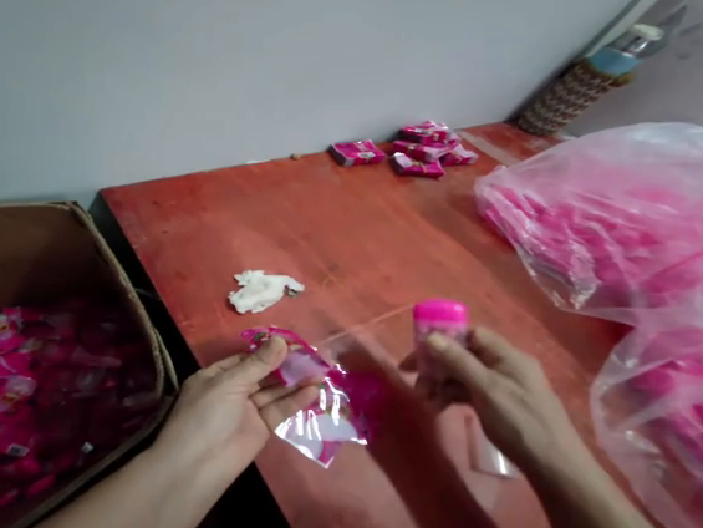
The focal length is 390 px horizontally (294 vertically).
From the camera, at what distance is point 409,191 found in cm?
58.3

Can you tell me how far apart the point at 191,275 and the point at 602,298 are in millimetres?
445

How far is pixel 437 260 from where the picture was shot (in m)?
0.503

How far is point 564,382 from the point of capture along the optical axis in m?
0.456

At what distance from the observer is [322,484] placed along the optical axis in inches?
12.05

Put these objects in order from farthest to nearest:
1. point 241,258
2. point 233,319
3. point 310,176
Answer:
point 310,176
point 241,258
point 233,319

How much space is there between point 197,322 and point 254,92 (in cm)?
100.7

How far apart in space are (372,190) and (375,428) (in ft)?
1.243

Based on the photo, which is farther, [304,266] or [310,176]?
[310,176]

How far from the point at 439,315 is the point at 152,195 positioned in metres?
0.354

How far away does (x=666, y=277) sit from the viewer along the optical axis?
0.500m

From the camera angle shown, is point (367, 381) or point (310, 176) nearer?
point (367, 381)

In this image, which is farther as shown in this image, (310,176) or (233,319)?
(310,176)

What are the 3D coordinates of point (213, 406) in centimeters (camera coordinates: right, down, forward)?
(-8.7, 11.8, 24.0)

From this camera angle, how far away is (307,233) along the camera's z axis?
1.507 ft

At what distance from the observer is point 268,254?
1.386 feet

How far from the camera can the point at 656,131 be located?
1.493 ft

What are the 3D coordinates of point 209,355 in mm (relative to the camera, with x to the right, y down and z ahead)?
(-124, 105, 328)

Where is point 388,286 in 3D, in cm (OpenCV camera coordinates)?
(3.6, 3.1, 45.2)

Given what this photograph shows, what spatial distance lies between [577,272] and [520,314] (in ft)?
0.320

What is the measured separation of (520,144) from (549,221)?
0.342 m

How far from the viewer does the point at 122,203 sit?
0.400 meters

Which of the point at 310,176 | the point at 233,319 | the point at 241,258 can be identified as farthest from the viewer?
the point at 310,176
